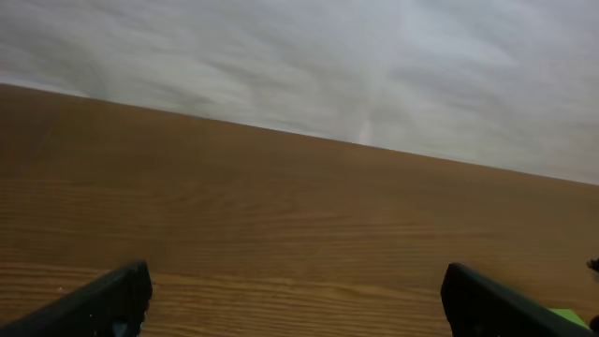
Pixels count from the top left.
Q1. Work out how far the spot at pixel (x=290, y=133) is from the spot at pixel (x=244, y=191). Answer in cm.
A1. 24.8 centimetres.

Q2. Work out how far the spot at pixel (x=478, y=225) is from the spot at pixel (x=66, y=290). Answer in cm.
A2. 55.4 centimetres.

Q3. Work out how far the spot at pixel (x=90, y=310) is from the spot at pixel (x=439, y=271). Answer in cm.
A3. 39.6 centimetres.

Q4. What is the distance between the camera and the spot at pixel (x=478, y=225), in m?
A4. 0.497 metres.

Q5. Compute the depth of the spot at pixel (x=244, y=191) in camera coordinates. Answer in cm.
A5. 43.0 centimetres.

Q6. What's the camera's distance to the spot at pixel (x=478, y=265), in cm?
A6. 40.6 centimetres.

